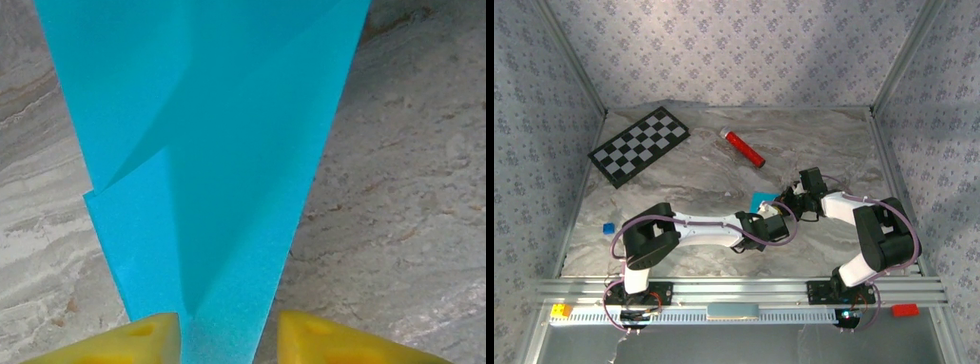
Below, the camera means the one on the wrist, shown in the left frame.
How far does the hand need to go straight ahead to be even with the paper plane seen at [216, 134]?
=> Around 37 millimetres to go.
